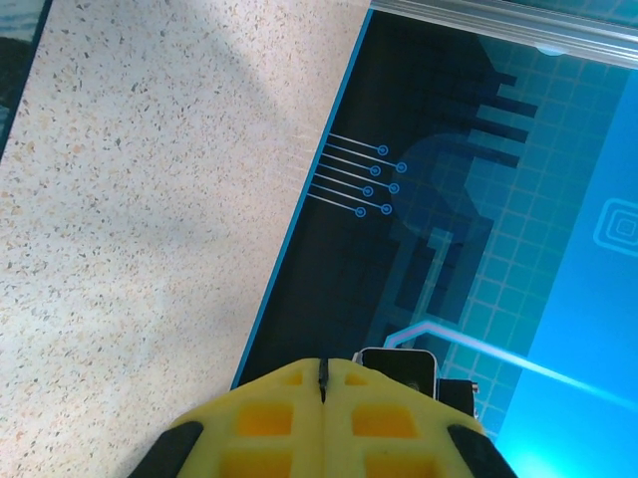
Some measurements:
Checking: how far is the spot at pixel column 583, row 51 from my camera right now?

Approximately 60.1 centimeters.

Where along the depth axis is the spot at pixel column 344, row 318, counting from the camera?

Approximately 65.1 centimeters.

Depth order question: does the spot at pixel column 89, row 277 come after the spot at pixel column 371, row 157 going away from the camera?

No.

